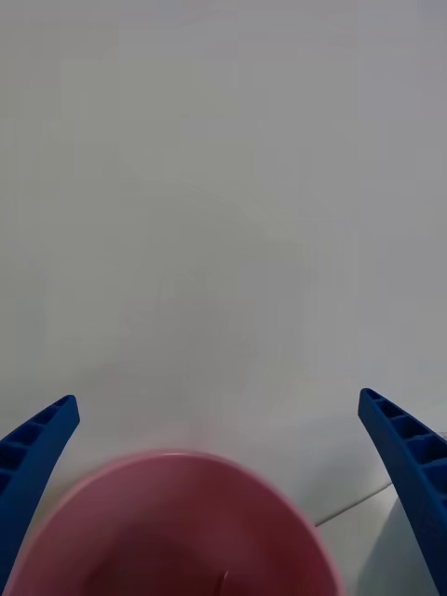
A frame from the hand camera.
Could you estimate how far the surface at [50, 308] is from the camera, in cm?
17.9 centimeters
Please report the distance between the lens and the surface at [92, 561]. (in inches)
9.5 inches
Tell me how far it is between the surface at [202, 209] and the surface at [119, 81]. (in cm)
7.1 centimeters
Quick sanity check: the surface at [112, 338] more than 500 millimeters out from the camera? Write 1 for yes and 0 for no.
0
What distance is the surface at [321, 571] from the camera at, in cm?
20.7 centimeters
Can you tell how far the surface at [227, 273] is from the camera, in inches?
8.8 inches
